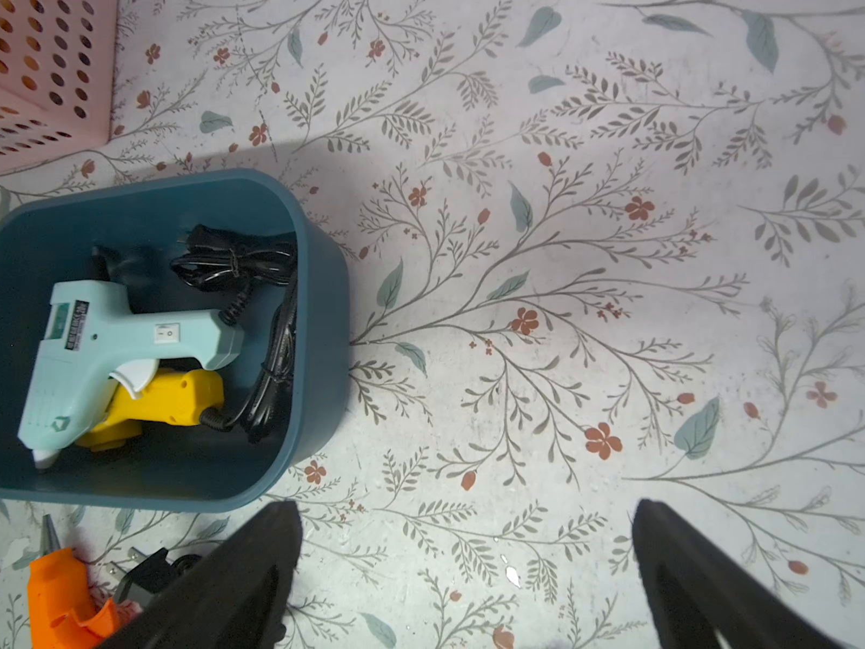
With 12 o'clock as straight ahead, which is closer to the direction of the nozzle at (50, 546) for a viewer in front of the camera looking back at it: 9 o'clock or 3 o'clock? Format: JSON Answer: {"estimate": "3 o'clock"}
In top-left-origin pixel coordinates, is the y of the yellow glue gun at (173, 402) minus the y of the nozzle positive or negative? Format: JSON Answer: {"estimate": "negative"}
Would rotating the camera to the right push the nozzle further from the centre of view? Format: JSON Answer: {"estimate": "yes"}
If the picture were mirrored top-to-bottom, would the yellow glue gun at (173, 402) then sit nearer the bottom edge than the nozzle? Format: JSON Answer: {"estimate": "yes"}
